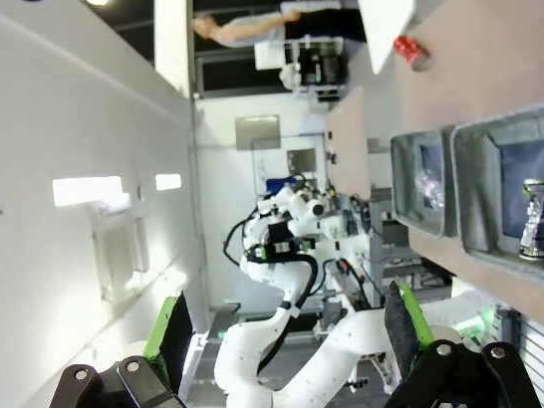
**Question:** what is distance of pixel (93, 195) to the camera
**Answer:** 260 cm

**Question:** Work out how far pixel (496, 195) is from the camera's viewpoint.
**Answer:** 55 cm

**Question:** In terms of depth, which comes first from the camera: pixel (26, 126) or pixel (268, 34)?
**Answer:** pixel (26, 126)

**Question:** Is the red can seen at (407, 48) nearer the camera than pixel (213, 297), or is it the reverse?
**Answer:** the red can seen at (407, 48)

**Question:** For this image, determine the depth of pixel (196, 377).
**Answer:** 423 cm

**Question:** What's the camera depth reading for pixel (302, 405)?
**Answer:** 77 cm

